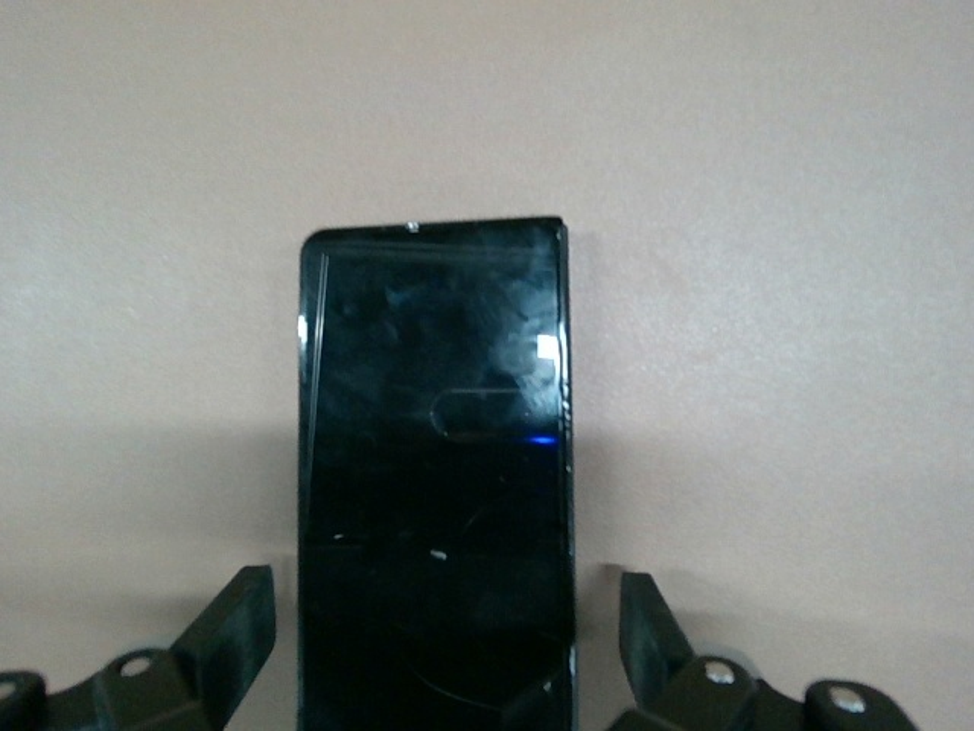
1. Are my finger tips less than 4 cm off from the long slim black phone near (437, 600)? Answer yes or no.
yes
